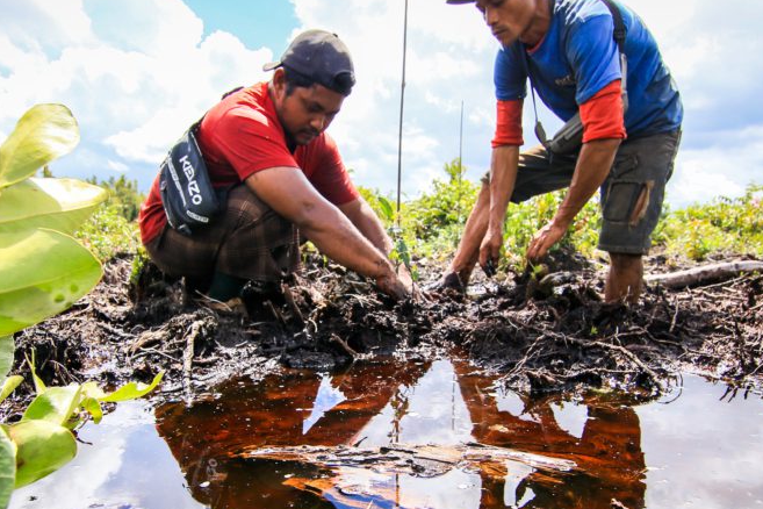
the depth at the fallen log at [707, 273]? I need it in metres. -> 2.496 metres
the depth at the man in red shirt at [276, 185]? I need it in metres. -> 1.909 metres
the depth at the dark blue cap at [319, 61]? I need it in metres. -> 1.937 metres
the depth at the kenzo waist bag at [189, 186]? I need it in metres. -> 1.991 metres
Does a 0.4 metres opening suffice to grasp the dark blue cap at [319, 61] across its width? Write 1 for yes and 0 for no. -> 1
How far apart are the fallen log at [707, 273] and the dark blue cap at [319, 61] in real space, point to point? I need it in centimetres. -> 167.1 centimetres
